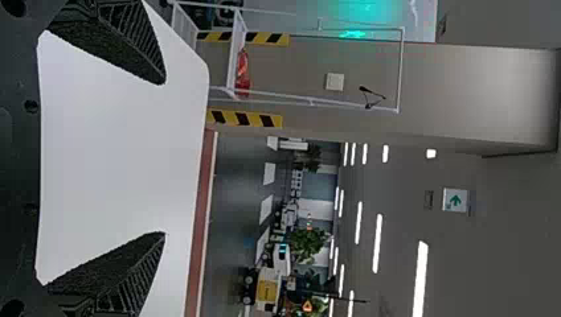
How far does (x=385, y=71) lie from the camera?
206.1 centimetres

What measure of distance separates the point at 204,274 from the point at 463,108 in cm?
306.5

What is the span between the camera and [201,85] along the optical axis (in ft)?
1.894

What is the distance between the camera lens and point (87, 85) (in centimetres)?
29.1

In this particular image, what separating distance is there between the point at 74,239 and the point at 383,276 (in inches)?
241.06

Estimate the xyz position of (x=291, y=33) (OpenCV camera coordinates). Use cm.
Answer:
(8.4, -93.4, 215.4)

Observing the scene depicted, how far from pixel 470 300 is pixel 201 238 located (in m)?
2.719

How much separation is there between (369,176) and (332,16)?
20.010 feet

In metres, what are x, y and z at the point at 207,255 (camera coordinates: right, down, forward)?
(-0.860, 1.151, 3.341)

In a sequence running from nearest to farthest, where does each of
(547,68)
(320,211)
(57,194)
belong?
1. (57,194)
2. (547,68)
3. (320,211)

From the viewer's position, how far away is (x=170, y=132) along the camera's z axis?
46.9 centimetres

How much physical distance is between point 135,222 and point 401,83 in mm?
2062

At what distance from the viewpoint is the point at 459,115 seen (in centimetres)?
198.7

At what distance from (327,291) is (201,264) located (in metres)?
4.153

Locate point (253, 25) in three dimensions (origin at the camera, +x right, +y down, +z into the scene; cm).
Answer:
(-20.9, -101.3, 219.3)

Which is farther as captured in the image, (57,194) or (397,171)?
(397,171)

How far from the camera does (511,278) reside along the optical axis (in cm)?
220.2

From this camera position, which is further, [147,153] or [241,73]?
[241,73]

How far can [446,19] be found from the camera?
12.850ft

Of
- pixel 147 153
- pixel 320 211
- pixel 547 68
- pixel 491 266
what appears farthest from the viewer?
pixel 320 211

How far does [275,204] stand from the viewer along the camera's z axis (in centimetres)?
942.8

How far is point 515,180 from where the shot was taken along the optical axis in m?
2.262

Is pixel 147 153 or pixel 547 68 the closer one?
pixel 147 153
